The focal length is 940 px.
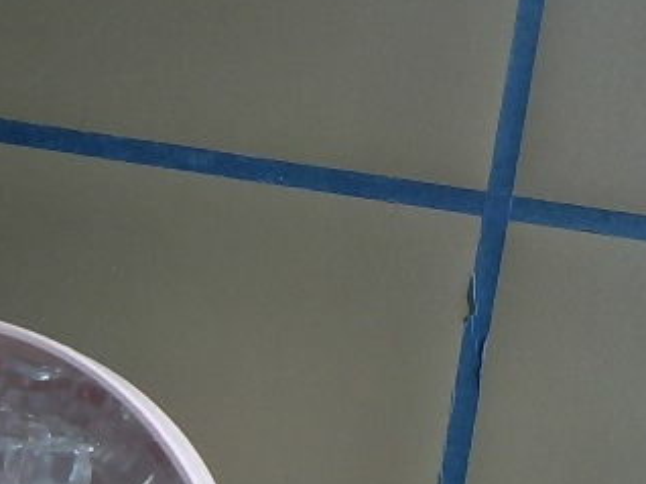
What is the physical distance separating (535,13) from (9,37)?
218 mm

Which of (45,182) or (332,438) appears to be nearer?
(332,438)

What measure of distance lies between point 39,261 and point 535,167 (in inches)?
8.07

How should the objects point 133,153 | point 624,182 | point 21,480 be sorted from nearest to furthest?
point 21,480 → point 624,182 → point 133,153

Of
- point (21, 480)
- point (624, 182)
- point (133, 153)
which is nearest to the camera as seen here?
point (21, 480)

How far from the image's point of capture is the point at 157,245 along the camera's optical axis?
390mm

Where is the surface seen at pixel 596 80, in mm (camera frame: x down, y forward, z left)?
(-64, 365, -108)

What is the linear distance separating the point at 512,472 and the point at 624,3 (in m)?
0.191

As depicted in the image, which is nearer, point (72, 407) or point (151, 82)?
point (72, 407)

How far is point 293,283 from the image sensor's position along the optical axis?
14.92 inches

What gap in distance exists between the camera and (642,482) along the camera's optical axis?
0.348 metres

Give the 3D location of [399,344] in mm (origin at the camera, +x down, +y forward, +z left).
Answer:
(41, 369, -30)

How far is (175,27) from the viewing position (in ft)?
1.303

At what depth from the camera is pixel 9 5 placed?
1.348ft

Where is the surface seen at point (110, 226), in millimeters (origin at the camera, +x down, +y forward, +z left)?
(-6, 394, 86)

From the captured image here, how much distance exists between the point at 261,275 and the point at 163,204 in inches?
1.97

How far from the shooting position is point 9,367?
0.346m

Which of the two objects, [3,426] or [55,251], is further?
[55,251]

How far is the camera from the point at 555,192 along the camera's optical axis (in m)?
0.364

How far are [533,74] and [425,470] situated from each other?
16.2cm

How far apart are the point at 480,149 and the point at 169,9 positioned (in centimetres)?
14.1

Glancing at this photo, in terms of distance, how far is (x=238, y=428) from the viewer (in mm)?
377

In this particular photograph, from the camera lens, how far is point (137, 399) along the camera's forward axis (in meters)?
0.296
